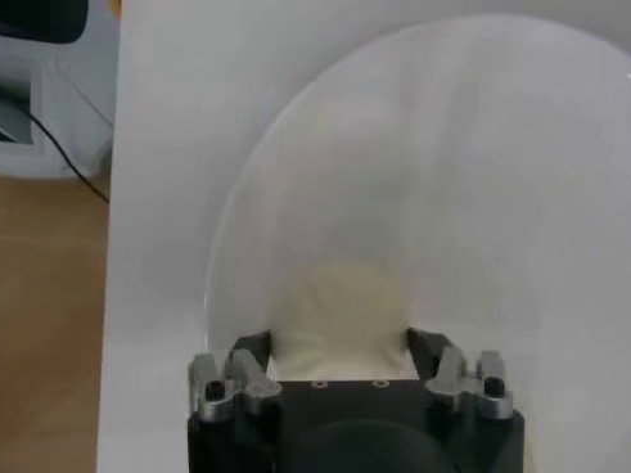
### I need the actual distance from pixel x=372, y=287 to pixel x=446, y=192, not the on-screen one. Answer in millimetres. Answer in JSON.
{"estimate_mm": 68}

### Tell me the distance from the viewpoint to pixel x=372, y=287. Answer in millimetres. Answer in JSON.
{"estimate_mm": 236}

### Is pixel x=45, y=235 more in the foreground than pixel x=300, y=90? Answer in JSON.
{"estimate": false}

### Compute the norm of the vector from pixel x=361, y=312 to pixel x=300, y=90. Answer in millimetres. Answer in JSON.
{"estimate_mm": 133}

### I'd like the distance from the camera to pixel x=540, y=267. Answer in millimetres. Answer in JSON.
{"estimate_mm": 247}

